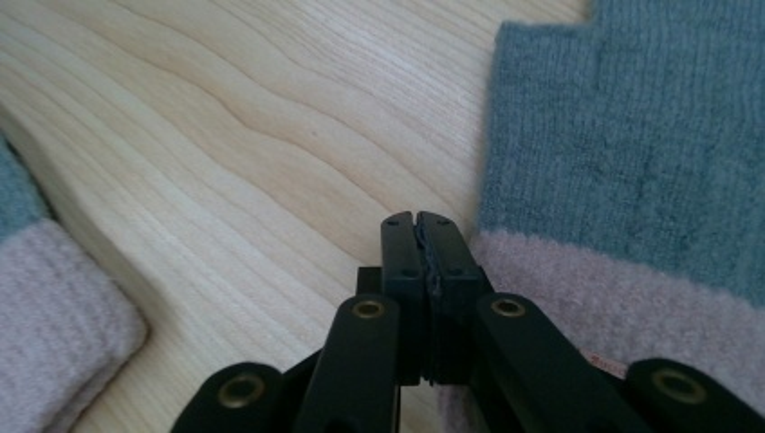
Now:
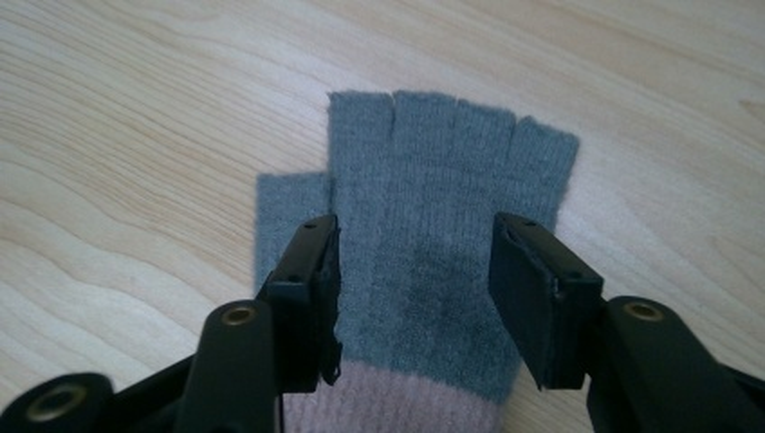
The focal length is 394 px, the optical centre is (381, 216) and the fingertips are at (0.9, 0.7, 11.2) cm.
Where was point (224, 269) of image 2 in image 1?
[431, 139]
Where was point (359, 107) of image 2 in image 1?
out of view
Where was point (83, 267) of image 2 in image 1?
[255, 113]
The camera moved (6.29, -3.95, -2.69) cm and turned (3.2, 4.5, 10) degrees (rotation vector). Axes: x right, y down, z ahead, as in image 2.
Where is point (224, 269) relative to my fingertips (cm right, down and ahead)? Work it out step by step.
Same point in image 1: (431, 139)
Lens distortion: small
Corrected for the turn = (431, 139) rotated by (-3.2, -4.5, -10) degrees = (388, 157)
Disparity in x = 388 - 224 = 164 px
Pixels from centre = 388 - 381 = 7 px
Depth = (focal length · move right - pixels from centre · move ahead) / disparity = (394 · 6.29 - 7 · (-2.69)) / 164 = (2478.26 - (-18.83)) / 164 = 2497.09 / 164 = 15.2 cm
Right of the camera = (x - centre x) · depth / focal length = (224 - 381) · 15.2 / 394 = -6.1 cm
Down from the camera = (y - centre y) · depth / focal length = (269 - 216) · 15.2 / 394 = 2.0 cm
From the fingertips = (right, down, depth) - fingertips = (-6.1, 2.0, 15.2) - (0.9, 0.7, 11.2) = (-7.0, 1.3, 4.0) cm
If I closed now, would that point be between the fingertips? no
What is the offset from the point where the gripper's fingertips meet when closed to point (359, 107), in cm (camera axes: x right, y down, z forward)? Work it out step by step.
Same point in image 1: out of view, so can't triangulate
Depth ≈ 16.1 cm
Right of the camera = (x - centre x) · depth / focal length = (359 - 381) · 16.1 / 394 = -0.9 cm
Down from the camera = (y - centre y) · depth / focal length = (107 - 216) · 16.1 / 394 = -4.5 cm
From the fingertips = (right, down, depth) - fingertips = (-0.9, -4.5, 16.1) - (0.9, 0.7, 11.2) = (-1.8, -5.2, 4.9) cm
If I closed now, would that point be between the fingertips? no
